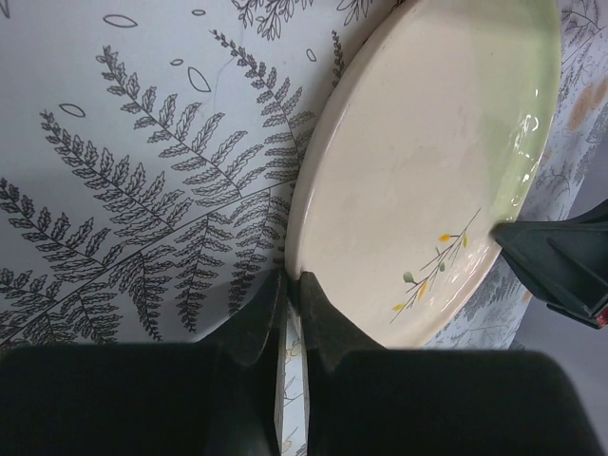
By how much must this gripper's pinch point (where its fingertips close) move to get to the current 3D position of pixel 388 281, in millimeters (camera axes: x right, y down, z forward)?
(54, 11, 64)

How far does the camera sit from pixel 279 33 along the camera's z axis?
0.357ft

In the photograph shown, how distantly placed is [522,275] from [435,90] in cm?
19.0

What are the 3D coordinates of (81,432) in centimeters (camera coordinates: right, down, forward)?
(-1.7, 1.6, 2.9)

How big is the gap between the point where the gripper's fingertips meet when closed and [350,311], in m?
0.064

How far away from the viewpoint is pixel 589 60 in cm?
27.4

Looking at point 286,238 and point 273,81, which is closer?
point 273,81

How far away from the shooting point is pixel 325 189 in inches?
5.83

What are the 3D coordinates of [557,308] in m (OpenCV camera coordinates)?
(0.203, 0.060, 0.286)

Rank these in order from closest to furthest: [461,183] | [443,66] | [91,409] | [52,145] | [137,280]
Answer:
[91,409] → [52,145] → [137,280] → [443,66] → [461,183]

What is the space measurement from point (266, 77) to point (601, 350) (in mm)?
591

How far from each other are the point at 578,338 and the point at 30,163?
632mm

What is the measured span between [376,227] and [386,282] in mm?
43

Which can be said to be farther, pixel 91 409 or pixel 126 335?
pixel 126 335

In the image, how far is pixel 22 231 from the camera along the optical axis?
87 mm

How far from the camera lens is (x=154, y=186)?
104 millimetres

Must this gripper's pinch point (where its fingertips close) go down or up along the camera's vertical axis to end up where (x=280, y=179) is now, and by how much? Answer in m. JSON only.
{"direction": "up", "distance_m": 0.036}

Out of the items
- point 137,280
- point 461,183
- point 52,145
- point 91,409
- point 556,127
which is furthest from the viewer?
point 556,127

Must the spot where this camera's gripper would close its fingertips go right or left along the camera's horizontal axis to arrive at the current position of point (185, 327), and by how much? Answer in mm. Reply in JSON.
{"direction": "left", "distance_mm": 38}

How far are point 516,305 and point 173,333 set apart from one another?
44.6 cm

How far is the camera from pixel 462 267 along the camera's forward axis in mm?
263

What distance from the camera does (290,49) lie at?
0.371ft

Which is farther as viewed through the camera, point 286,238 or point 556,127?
point 556,127

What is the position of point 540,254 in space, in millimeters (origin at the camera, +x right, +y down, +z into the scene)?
(171, 16, 258)

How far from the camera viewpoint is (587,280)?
0.827 ft

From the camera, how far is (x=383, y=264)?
0.203 meters

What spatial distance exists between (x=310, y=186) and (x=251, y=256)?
0.109 ft
